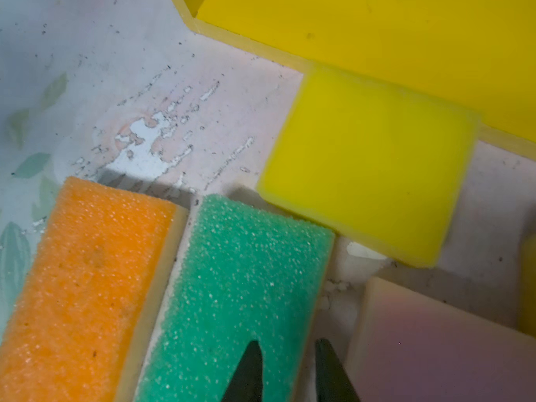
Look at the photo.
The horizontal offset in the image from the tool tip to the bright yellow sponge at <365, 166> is 4.0 cm to the right.
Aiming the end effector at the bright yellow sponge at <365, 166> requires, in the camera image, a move up.
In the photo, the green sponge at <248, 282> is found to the left of the gripper.
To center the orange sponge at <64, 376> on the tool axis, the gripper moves 10.8 cm to the left and 4.2 cm down.
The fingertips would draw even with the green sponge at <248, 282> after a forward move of 3.8 cm.
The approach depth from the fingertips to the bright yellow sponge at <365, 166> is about 5.8 cm.
